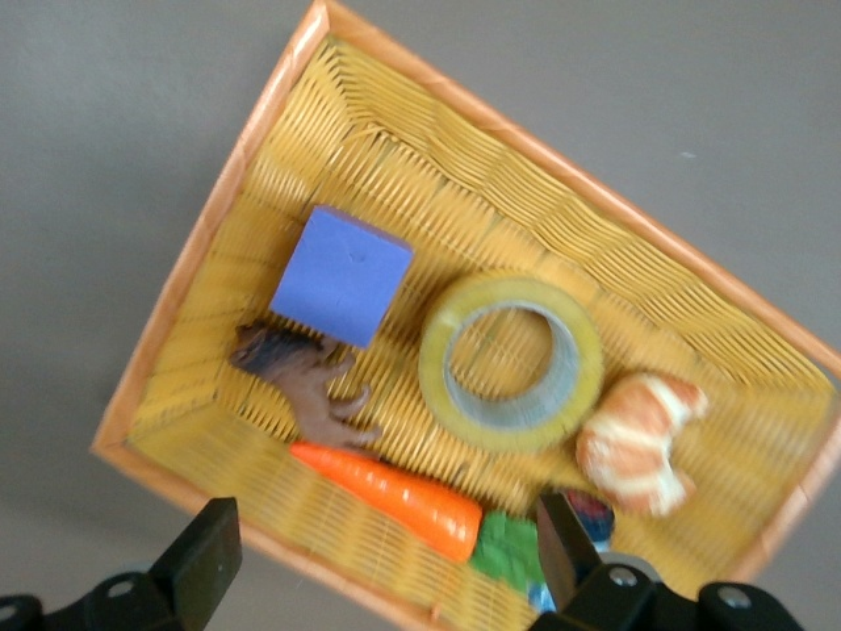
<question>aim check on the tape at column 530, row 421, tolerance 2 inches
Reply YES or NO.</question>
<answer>NO.</answer>
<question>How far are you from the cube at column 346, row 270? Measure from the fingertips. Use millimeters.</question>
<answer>Roughly 147 millimeters.</answer>
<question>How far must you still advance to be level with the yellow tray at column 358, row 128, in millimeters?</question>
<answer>About 169 millimeters along the axis.</answer>
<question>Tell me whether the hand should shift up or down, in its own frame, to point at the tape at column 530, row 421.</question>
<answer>It's down.</answer>
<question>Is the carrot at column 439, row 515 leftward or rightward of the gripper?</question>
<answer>My answer: right.</answer>
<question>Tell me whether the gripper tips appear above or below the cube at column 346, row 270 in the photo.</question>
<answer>In the photo, the gripper tips are below the cube at column 346, row 270.</answer>
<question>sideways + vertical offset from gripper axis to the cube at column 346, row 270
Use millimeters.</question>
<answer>Go 30 millimeters left and 72 millimeters up.</answer>
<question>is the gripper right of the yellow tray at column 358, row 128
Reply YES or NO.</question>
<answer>YES.</answer>
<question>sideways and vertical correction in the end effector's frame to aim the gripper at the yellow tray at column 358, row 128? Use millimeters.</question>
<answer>Shift 28 millimeters left and 158 millimeters up.</answer>
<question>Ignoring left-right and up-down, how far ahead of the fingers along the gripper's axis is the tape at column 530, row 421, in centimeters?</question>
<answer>About 15.6 centimeters.</answer>
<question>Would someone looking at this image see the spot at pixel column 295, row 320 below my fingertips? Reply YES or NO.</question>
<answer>NO.</answer>
